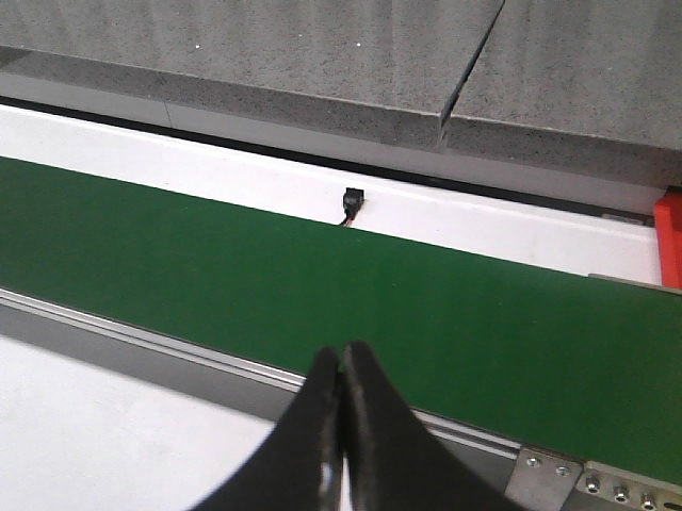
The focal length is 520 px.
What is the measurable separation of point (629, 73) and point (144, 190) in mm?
529

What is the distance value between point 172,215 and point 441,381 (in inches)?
10.80

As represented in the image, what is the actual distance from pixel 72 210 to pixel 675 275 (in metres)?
0.525

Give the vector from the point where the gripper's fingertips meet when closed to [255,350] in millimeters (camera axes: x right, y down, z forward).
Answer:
(-58, 40, 236)

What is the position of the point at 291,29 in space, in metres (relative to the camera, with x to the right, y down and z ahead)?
(-0.063, -0.292, 0.718)

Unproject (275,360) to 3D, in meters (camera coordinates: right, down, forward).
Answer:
(-0.041, 0.077, 0.346)

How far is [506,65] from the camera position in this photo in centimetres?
61.3

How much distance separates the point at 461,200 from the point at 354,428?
1.692ft

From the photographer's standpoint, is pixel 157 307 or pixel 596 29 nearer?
pixel 157 307

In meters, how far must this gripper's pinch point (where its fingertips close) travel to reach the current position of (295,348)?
0.241

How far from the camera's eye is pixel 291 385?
34.7 centimetres

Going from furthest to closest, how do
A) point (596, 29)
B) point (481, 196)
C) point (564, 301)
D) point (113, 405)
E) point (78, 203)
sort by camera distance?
point (596, 29) → point (481, 196) → point (78, 203) → point (113, 405) → point (564, 301)

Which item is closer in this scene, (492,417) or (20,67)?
(492,417)

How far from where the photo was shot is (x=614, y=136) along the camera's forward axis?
486 millimetres

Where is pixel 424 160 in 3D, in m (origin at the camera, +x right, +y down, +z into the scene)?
(0.097, -0.093, 0.585)

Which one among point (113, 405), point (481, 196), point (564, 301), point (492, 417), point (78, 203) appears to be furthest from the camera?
point (481, 196)

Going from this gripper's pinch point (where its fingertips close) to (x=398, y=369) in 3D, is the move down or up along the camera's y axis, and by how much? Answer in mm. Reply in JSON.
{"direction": "down", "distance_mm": 50}

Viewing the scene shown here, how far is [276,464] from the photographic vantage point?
7.0 centimetres

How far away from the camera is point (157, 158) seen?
66.3 centimetres

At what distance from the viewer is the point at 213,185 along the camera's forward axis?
2.020 ft

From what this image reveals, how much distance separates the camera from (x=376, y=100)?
55.7 cm

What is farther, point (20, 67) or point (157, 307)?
point (20, 67)

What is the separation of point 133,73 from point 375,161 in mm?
318

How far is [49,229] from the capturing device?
0.457m

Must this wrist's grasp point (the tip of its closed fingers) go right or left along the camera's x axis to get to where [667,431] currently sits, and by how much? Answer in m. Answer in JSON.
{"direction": "right", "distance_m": 0.185}

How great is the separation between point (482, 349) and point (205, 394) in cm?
20.5

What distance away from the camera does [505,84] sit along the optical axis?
0.574m
